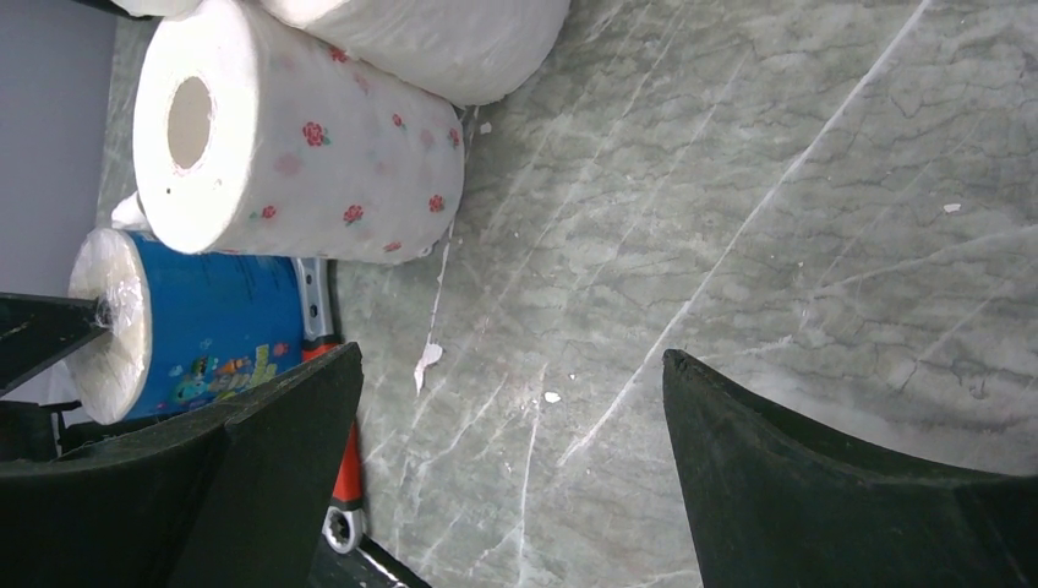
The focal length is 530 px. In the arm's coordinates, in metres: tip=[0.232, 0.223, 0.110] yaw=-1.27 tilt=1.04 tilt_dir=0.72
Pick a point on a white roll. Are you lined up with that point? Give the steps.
White roll: at (463, 48)
Spot straight below the gripper: (647, 341)
Offset right in the image: about -0.061 m
Offset up in the image: about 0.126 m
Image right, in the arm's axes = (cos(yaw), sin(yaw)) = (cos(-1.27), sin(-1.27)) = (0.296, -0.955)
Image up, in the arm's axes = (-sin(yaw), cos(yaw)) = (0.955, 0.296)
Move = offset right * image right + offset up * image up = -0.061 * (0.296, -0.955) + 0.126 * (0.955, 0.296) = (0.102, 0.096) m
New position = tip + move = (0.232, 0.223) + (0.102, 0.096) = (0.334, 0.319) m
Length of the move = sqrt(0.102^2 + 0.096^2) = 0.140 m
Lined up (within 0.02 m)? 0.140 >= 0.02, so no
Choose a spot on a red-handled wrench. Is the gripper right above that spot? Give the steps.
Red-handled wrench: at (344, 520)
Spot straight below the gripper: (647, 341)
Offset right in the image: about -0.203 m
Offset up in the image: about -0.122 m
Image right, in the arm's axes = (cos(yaw), sin(yaw)) = (cos(-1.27), sin(-1.27)) = (0.296, -0.955)
Image up, in the arm's axes = (-sin(yaw), cos(yaw)) = (0.955, 0.296)
Move = offset right * image right + offset up * image up = -0.203 * (0.296, -0.955) + (-0.122) * (0.955, 0.296) = (-0.177, 0.158) m
New position = tip + move = (0.232, 0.223) + (-0.177, 0.158) = (0.055, 0.381) m
Length of the move = sqrt((-0.177)^2 + 0.158^2) = 0.237 m
Lined up (within 0.02 m)? 0.237 >= 0.02, so no
